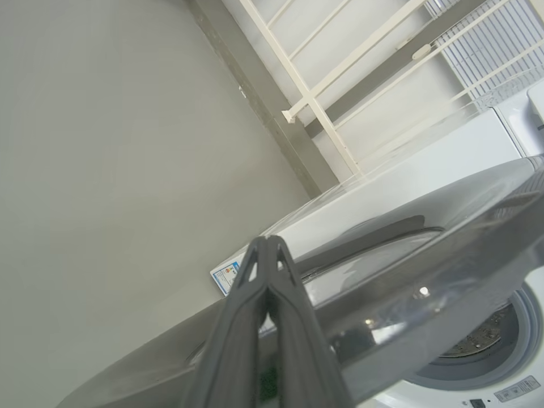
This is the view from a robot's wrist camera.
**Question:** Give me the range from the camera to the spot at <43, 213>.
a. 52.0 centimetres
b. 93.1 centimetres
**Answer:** a

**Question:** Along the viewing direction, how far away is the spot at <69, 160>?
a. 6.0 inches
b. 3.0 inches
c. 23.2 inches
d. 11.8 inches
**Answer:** c

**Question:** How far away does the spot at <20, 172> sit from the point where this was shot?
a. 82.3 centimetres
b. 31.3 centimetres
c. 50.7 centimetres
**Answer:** c

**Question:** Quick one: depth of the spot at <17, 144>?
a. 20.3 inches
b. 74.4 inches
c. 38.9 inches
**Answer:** a

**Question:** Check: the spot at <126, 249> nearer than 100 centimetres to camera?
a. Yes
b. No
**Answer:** a

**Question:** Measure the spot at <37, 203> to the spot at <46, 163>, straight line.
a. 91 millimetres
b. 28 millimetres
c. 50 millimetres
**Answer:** a

